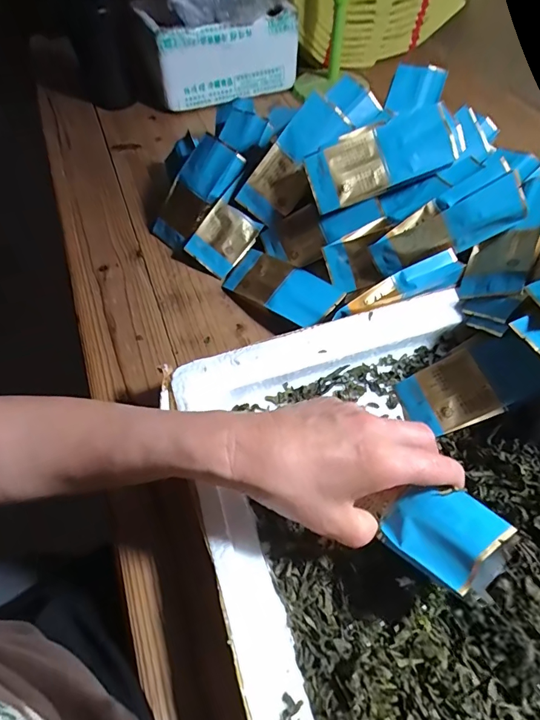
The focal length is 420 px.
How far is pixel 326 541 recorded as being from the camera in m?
0.299

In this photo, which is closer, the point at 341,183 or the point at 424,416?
the point at 424,416

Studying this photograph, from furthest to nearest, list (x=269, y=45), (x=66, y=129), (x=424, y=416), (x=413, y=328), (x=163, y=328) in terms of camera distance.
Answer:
(x=66, y=129), (x=269, y=45), (x=163, y=328), (x=413, y=328), (x=424, y=416)

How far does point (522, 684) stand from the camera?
0.233 metres

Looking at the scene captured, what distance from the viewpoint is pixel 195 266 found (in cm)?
48.6

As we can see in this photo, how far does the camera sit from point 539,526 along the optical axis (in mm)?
269

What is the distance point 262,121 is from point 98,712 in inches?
23.07

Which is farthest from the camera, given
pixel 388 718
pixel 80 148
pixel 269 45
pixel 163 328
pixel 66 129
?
pixel 80 148

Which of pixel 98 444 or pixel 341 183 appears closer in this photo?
pixel 98 444

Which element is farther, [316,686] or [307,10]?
[307,10]

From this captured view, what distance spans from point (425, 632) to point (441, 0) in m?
0.970

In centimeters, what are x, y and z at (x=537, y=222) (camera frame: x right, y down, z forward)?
(23.2, -12.0, 36.8)

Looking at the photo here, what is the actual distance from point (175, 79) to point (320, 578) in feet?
2.344

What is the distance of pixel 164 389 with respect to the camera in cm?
34.1

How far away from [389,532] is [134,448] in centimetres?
16.1

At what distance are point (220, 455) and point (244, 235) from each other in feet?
0.998

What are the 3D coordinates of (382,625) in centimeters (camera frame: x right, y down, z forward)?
(7.2, 16.8, 26.9)

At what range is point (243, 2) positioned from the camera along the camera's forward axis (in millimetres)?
606

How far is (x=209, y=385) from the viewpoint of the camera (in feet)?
1.139

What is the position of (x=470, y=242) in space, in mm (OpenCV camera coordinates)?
(183, -108, 388)

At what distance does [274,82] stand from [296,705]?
0.819 m

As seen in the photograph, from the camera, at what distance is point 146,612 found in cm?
30.0

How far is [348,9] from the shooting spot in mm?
675
